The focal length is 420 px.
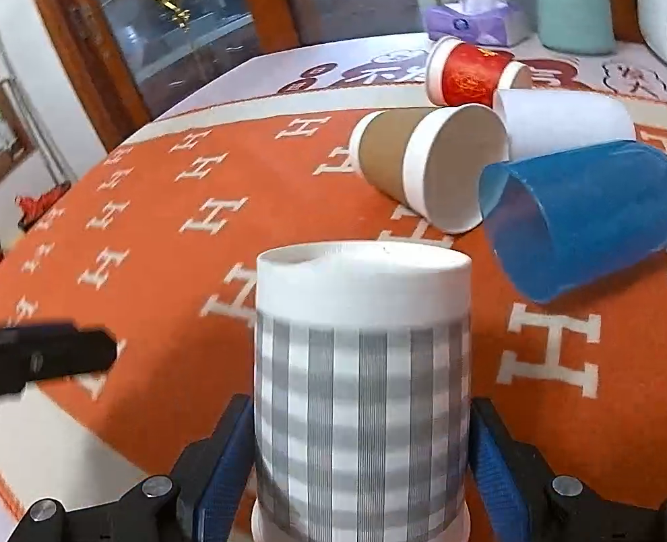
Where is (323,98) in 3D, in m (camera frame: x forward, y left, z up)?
(0.475, 0.015, 0.211)

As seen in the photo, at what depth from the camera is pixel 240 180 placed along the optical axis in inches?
14.29

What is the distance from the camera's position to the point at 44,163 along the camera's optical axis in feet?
4.44

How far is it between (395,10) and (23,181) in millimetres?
1480

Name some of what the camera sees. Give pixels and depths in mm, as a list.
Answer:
- grey-and-white checked paper cup (361, 422): 80 mm

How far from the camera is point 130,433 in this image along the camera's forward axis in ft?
0.63

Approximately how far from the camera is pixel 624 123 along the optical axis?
0.672ft

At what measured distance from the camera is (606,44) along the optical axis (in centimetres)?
41.8

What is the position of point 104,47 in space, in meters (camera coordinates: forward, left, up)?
(1.016, 0.726, 0.713)

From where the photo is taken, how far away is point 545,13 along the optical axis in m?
0.44

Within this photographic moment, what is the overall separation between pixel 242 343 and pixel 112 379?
3.71 inches

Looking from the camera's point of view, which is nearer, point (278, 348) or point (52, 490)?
point (278, 348)

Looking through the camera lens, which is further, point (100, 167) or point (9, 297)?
point (100, 167)

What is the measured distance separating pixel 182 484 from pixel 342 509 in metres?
0.04

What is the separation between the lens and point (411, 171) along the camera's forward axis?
209 mm

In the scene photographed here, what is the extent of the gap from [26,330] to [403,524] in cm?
13.9

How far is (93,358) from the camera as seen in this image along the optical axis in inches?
5.59

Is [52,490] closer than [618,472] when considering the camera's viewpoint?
No
